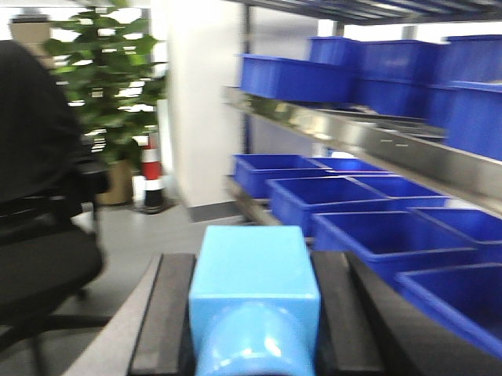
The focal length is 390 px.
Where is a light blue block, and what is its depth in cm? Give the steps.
Location: (256, 285)
Opposite edges: (189, 300), (321, 300)
Size in pixels = 321 - 189 = 132 px
Real size ≈ 2.9 cm
Depth = focal length * real size / size in pixels = 390 * 2.9 / 132 = 8.6 cm
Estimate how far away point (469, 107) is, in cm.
87.0
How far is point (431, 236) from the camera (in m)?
1.465
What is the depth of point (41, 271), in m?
1.338
